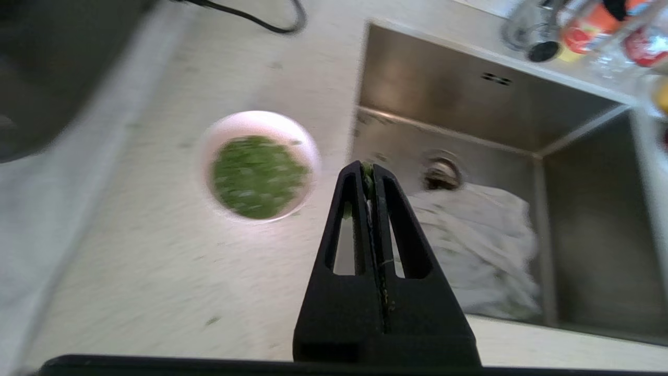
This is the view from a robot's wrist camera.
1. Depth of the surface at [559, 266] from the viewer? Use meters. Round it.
0.68
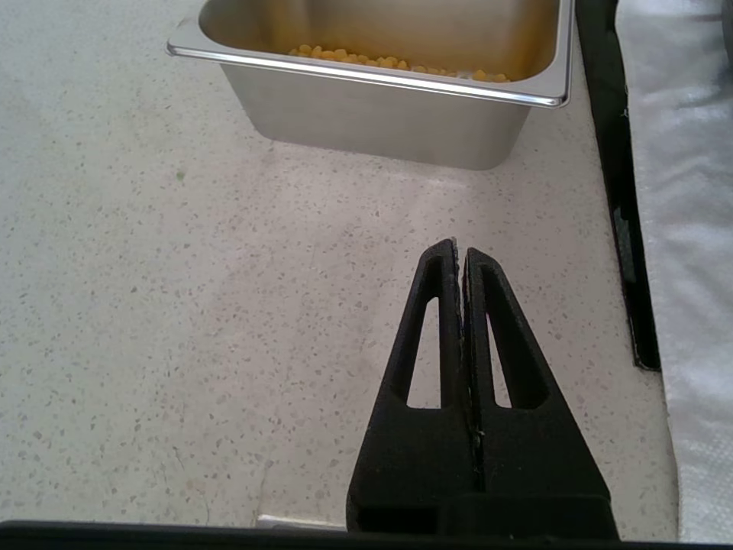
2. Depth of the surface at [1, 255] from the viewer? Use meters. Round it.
0.34
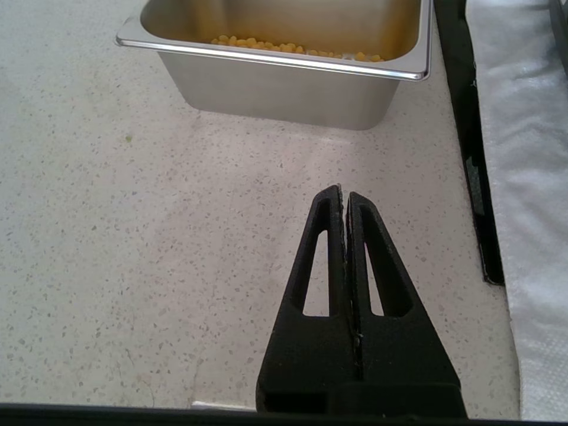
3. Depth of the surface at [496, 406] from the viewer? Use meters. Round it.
0.23
